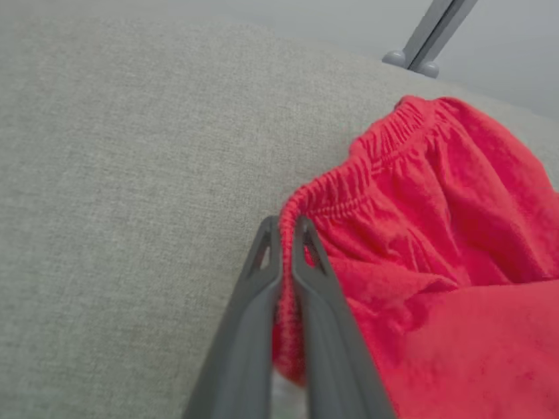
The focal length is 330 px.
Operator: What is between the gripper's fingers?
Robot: The gathered edge of the cloth
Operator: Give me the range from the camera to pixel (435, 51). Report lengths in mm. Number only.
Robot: 562
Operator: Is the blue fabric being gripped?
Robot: Fabric is being gripped, but it is red, not blue.
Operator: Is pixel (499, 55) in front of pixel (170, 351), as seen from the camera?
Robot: Nope
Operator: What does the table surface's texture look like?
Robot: It is grey with a fine, speckled texture.
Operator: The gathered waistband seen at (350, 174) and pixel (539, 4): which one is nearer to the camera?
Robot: gathered waistband seen at (350, 174)
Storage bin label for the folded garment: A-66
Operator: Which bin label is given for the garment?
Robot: The garment's bin label is A-66.
